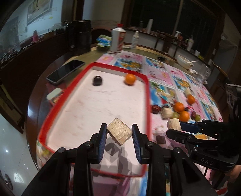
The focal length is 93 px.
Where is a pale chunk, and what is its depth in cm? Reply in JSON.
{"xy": [119, 133], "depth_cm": 10.0}
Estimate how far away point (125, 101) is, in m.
0.245
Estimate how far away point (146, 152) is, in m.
0.068
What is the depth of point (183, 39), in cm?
105.2
